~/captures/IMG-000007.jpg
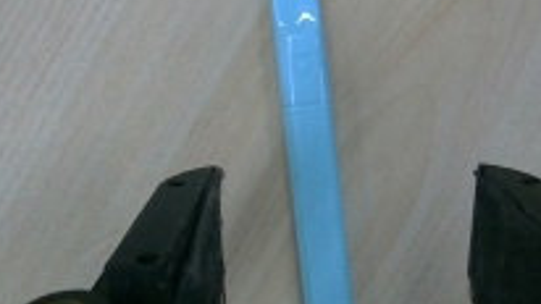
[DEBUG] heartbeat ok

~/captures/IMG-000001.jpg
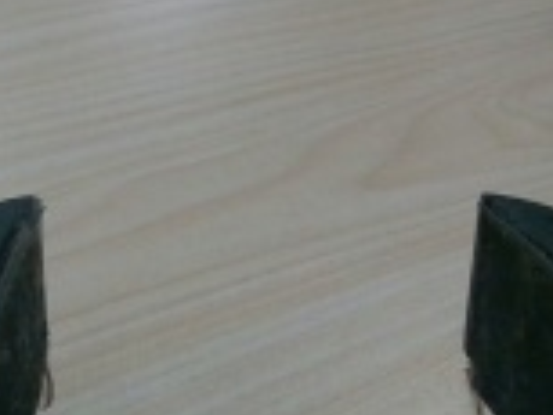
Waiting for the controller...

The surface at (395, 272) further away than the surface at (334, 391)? Yep
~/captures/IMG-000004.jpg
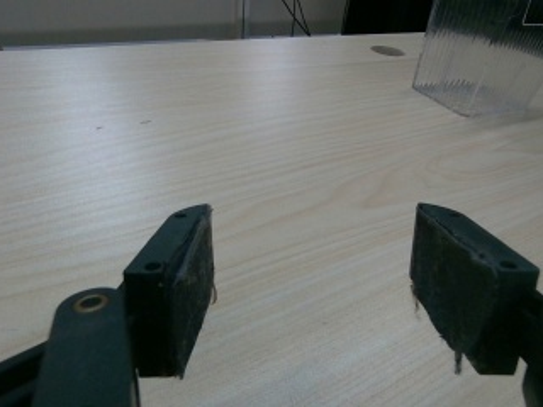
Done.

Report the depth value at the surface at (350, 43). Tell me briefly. 20.6 inches from the camera.
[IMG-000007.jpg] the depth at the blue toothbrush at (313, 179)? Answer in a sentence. It's roughly 5.6 inches from the lens.
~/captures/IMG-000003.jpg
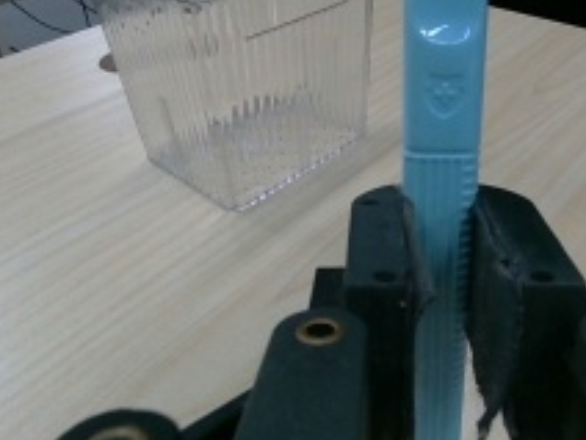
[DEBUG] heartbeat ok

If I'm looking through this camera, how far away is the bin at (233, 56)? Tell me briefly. 9.9 inches or so.
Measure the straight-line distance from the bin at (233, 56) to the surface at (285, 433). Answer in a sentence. I'd say 8.5 inches.
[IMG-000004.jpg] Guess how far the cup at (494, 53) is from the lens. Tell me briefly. Looks like 12.0 inches.
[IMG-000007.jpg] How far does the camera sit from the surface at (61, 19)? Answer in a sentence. The depth is 5.6 inches.
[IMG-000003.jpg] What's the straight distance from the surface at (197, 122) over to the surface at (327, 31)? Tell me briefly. Estimated: 2.9 inches.
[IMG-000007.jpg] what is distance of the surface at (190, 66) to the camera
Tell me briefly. Depth: 5.8 inches.
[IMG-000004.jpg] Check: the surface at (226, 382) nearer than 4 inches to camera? Nope
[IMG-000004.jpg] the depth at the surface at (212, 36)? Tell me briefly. 61.8 inches, roughly.
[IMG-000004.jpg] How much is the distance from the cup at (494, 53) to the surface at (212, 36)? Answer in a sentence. It comes to 57.4 inches.
